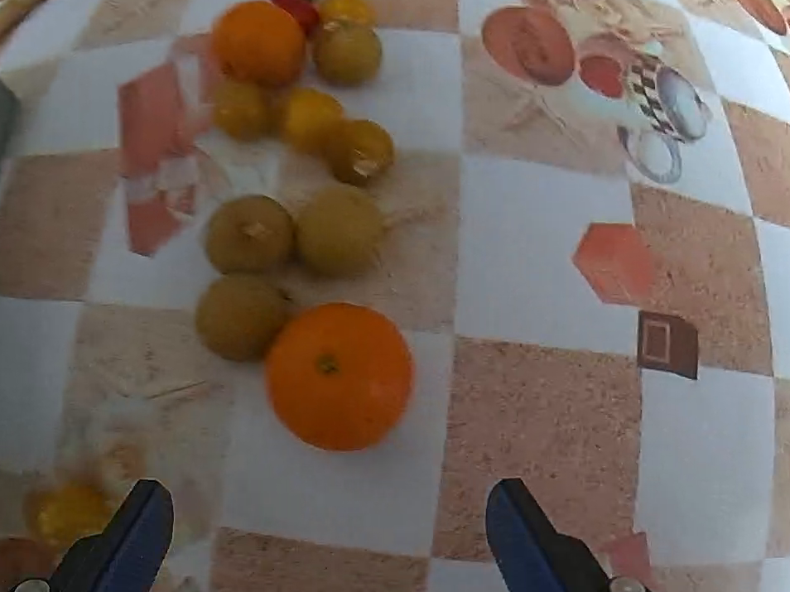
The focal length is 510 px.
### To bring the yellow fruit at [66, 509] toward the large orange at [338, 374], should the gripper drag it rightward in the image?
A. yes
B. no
A

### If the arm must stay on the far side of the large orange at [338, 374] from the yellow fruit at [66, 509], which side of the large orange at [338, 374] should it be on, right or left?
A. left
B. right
B

